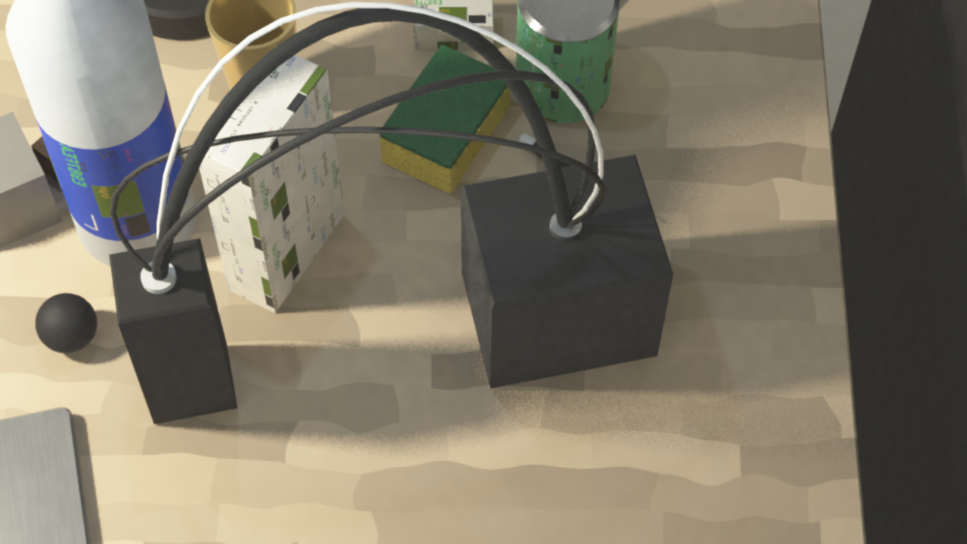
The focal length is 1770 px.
Question: Work out how far the sponge seen at (445, 114) is from the spot at pixel (255, 225). Report lengths in cm.
Answer: Close to 21 centimetres.

Question: distance the can seen at (568, 52) and the ball seen at (66, 323)
Report lengths in cm.
Answer: I'd say 40 centimetres.

Question: distance from camera to the box seen at (281, 193)? Report lengths in cm.
Answer: Depth: 118 centimetres.

